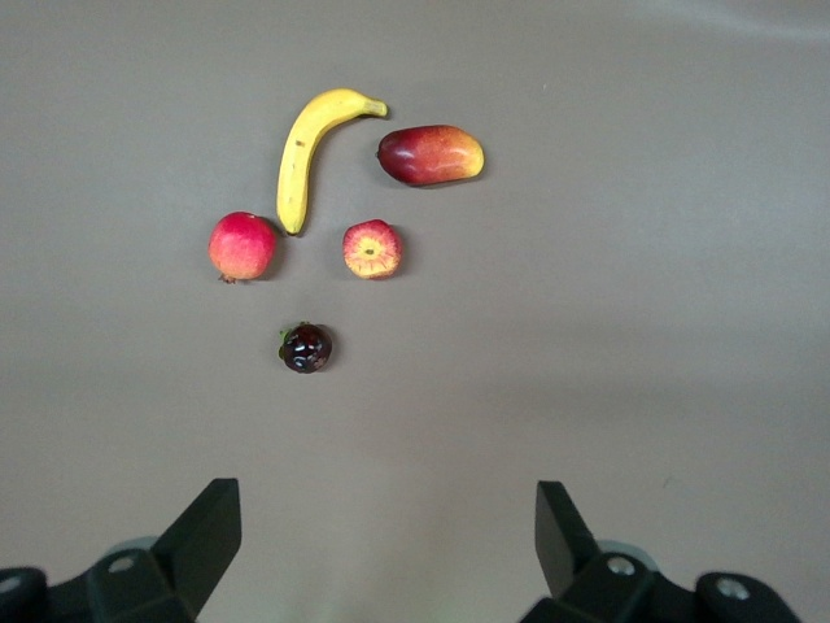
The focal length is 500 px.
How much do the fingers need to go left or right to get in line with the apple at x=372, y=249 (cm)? 4.3 centimetres left
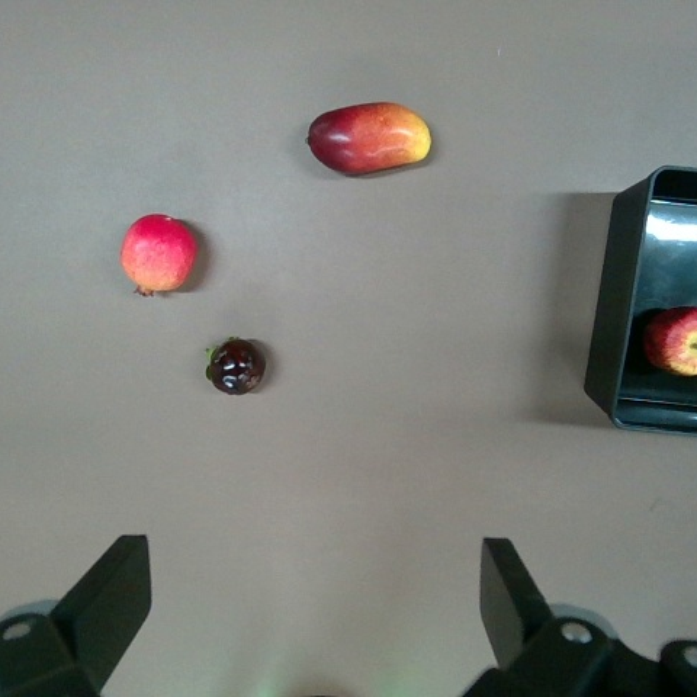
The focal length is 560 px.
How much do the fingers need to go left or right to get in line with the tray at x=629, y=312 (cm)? 26.4 centimetres right
